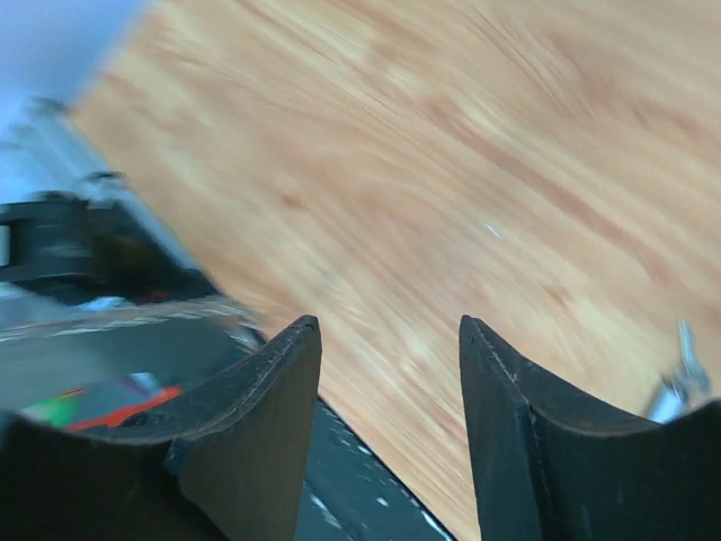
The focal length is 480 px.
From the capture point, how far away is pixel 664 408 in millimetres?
336

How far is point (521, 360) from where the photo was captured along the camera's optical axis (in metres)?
0.100

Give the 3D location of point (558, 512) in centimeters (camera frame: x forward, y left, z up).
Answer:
(6.1, -2.6, -3.2)

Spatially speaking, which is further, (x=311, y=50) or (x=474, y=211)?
(x=311, y=50)

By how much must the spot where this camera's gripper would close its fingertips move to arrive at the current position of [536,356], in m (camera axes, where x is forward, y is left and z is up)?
(0.228, -0.138, -0.052)

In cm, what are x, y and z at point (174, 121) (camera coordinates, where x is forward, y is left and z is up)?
(55.8, 21.0, 16.9)

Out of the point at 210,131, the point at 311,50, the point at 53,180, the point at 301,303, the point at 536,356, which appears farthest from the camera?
the point at 53,180

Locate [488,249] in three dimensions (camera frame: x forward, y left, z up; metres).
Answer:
(0.404, -0.109, 0.018)

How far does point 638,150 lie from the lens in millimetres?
369

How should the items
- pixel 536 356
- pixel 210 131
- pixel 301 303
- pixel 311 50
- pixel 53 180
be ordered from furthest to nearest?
1. pixel 53 180
2. pixel 210 131
3. pixel 311 50
4. pixel 301 303
5. pixel 536 356

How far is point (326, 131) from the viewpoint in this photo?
0.480 metres

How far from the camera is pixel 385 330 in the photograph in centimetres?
42.8

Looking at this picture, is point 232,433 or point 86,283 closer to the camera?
point 232,433

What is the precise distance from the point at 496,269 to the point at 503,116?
135 mm

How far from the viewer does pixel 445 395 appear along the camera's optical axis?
15.75 inches

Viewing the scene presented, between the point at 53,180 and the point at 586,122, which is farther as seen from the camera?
the point at 53,180

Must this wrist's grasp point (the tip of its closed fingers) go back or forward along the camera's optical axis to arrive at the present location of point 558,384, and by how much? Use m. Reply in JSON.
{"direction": "back", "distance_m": 0.064}

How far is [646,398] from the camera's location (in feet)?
1.129

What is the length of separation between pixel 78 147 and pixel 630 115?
2.005 feet

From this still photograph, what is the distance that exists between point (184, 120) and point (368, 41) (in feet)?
0.745

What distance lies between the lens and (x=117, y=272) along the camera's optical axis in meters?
0.463

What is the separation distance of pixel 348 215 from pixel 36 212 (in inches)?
10.18

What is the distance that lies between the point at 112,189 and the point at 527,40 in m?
0.469

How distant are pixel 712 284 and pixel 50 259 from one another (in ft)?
1.677

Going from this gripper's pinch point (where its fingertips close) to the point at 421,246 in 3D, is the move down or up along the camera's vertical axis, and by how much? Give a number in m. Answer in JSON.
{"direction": "up", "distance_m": 0.039}

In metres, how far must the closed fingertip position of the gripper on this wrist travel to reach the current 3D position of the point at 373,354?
0.286

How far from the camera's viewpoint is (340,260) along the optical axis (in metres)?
0.454
